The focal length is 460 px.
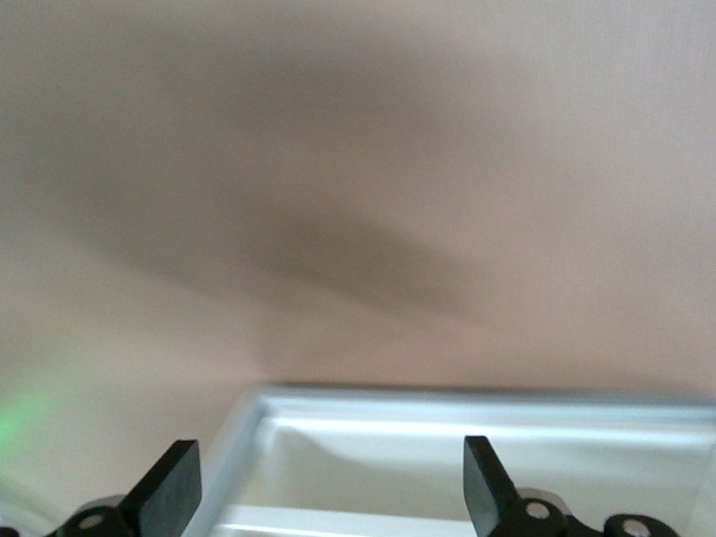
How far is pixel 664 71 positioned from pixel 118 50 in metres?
0.232

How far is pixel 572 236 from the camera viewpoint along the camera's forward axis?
21.1 centimetres

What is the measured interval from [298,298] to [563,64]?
0.565ft

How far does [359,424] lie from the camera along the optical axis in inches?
10.57

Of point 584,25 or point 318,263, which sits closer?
point 584,25

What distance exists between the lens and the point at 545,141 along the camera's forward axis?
0.635 ft

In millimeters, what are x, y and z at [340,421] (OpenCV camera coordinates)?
(-10, 91, 272)

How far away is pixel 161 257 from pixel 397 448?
0.579ft

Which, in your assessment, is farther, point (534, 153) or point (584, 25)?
point (534, 153)

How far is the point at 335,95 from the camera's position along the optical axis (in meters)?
0.202

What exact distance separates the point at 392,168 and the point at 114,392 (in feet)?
0.896

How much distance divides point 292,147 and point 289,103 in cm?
2.0

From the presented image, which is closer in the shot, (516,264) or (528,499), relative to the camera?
(528,499)

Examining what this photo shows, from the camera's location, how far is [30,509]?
461mm

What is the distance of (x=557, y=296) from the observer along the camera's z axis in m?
0.228

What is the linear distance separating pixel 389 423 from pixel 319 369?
0.179 ft

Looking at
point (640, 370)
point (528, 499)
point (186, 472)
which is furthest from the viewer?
point (640, 370)

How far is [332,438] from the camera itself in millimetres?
273

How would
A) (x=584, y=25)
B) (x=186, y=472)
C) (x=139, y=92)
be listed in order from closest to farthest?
1. (x=186, y=472)
2. (x=584, y=25)
3. (x=139, y=92)

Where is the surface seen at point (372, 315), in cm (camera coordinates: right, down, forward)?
(0.8, 2.6, 25.7)

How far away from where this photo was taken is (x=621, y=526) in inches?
3.71

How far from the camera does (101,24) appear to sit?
20.7 centimetres

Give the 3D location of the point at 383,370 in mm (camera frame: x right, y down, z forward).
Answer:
(15, 62, 276)
